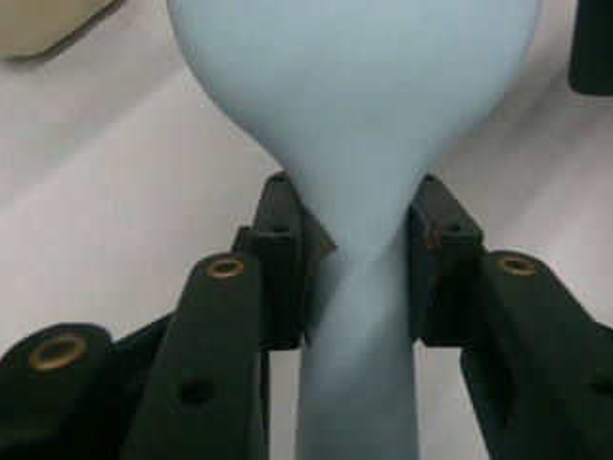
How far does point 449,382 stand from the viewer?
14.6 centimetres

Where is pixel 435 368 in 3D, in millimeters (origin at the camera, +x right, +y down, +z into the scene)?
(47, 50, 148)

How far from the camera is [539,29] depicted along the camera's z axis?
0.20 m

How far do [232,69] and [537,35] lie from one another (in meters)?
0.19

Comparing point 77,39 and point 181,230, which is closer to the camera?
point 181,230

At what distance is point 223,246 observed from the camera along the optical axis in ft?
0.54

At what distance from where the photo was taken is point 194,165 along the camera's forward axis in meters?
0.18

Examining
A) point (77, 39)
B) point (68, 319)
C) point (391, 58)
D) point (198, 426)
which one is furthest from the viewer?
point (77, 39)

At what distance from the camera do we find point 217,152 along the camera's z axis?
0.18 meters

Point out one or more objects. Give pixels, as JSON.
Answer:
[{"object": "brush", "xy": [353, 87]}]

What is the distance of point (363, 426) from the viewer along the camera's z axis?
0.280ft

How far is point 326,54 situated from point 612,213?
0.16m

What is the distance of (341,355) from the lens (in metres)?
0.09

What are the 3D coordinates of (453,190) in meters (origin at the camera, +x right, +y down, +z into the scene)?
(0.061, -0.016, 0.171)

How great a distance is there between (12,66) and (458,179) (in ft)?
0.68

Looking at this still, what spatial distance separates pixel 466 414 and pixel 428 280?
0.09m

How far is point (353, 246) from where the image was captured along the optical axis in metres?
0.09

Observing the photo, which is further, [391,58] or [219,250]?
[219,250]
